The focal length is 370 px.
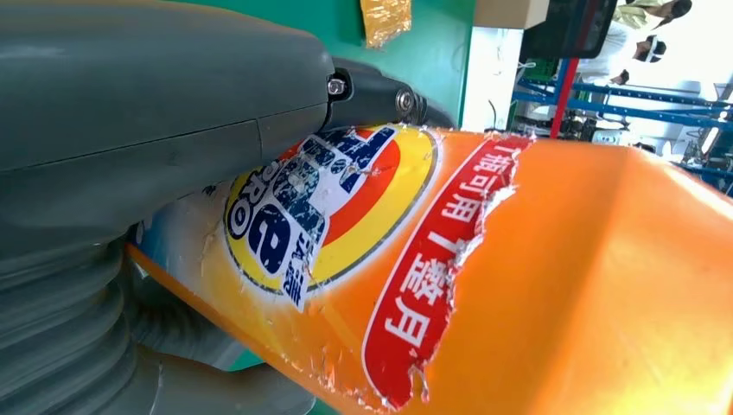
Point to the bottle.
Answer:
(519, 277)

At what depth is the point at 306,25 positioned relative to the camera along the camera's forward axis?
40.7 centimetres
